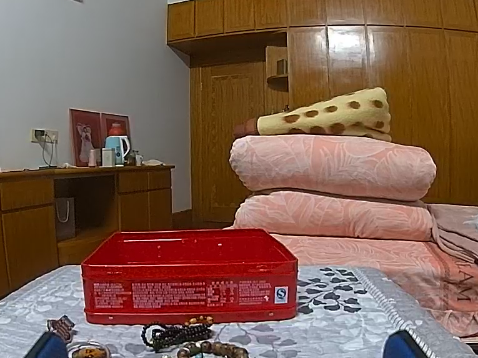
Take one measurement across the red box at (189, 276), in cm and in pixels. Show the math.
Actual size ~ 23.6 cm
Edges: (83, 279), (296, 274)
Size in pixels = sqrt((296 - 83)**2 + (279 - 274)**2) = 213 px
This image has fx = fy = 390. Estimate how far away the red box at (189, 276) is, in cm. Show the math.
Depth = focal length * actual size / size in pixels = 390 * 23.6 / 213 = 43.2 cm
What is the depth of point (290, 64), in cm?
338.7
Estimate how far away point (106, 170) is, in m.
2.33
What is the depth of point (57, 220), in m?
2.05
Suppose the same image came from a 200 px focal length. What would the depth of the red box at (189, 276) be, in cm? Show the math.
Depth = focal length * actual size / size in pixels = 200 * 23.6 / 213 = 22.2 cm
